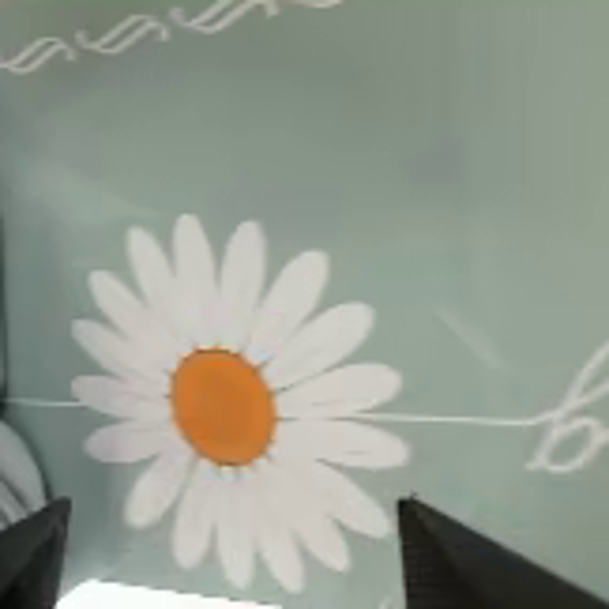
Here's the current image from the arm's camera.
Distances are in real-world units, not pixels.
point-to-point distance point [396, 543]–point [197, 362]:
9 cm
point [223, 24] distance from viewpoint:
25 cm
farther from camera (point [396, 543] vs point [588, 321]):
point [396, 543]
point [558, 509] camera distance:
24 cm
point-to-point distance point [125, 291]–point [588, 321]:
15 cm
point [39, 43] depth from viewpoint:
28 cm
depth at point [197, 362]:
28 cm
